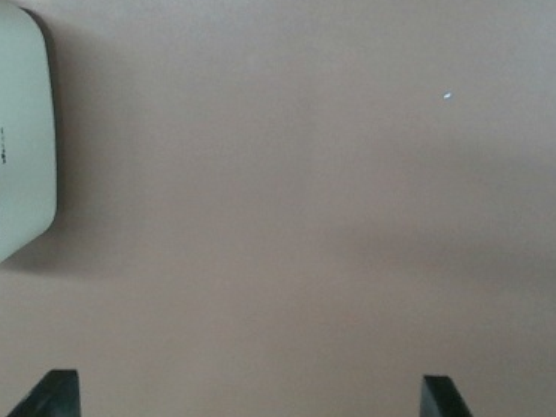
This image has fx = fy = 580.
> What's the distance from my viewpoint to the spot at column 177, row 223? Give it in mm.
640
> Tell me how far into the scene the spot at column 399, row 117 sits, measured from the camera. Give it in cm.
59.3
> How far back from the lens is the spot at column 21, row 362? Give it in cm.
69.8
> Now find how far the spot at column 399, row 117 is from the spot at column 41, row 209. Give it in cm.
37.8
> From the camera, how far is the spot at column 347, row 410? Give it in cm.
68.6
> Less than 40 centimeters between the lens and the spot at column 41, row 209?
No
